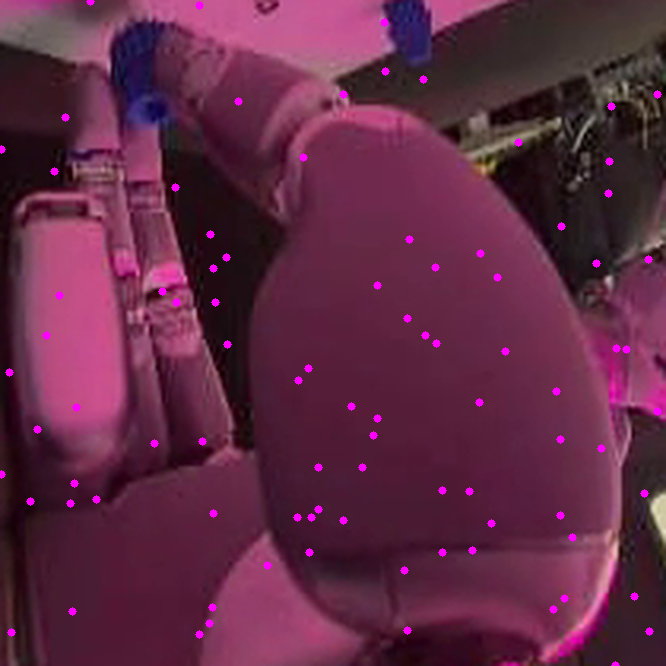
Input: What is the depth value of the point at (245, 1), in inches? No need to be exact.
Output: 5
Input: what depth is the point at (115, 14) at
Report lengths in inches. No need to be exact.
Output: 4
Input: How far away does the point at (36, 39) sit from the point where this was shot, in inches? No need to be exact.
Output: 4
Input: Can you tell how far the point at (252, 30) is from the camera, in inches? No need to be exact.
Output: 6
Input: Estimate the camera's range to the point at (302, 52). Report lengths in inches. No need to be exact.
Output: 8
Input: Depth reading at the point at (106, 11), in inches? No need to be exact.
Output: 4
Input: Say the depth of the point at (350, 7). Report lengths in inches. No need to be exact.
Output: 6
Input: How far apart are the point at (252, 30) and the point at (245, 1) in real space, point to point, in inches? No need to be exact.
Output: 1
